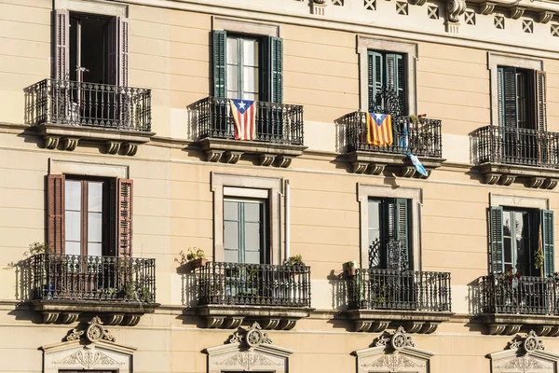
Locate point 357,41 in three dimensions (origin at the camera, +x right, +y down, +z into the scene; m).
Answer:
(1.82, -3.40, 35.12)

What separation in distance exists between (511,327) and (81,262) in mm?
10820

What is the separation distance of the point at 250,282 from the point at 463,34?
8.73 meters

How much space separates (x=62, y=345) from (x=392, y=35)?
1114 cm

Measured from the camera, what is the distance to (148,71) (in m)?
32.4

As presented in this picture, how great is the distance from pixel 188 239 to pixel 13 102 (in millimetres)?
4791

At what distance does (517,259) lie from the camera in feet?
120

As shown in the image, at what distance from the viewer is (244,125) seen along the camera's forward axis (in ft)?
107

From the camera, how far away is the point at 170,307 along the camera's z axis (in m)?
31.8

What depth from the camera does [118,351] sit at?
31.0 meters

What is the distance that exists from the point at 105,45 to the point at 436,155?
8.32m

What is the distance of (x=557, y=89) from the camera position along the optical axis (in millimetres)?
37938

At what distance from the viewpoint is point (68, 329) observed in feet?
99.9

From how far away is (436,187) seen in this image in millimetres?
35594

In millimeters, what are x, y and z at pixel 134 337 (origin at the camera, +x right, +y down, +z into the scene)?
(-3023, 3139, 31266)

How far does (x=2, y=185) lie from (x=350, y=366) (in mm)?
8933

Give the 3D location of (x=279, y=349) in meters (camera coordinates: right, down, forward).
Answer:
(-0.01, 3.55, 32.75)

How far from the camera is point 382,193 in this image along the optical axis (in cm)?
3481
